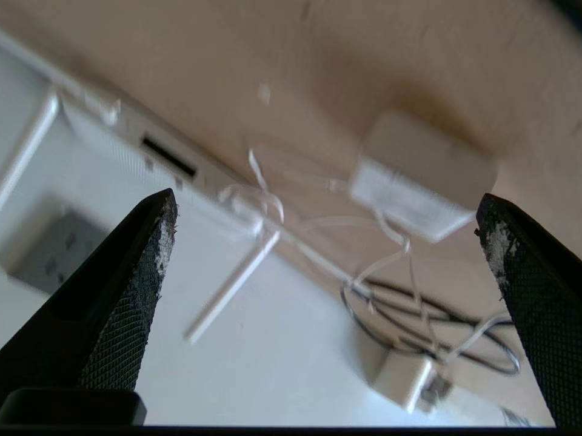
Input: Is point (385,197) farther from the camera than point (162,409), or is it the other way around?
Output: point (162,409)
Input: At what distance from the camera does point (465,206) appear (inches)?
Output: 6.0
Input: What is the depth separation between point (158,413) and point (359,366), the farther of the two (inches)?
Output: 6.4
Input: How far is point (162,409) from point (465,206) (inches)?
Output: 18.8
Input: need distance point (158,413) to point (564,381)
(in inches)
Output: 20.2
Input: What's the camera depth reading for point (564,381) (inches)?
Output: 3.1
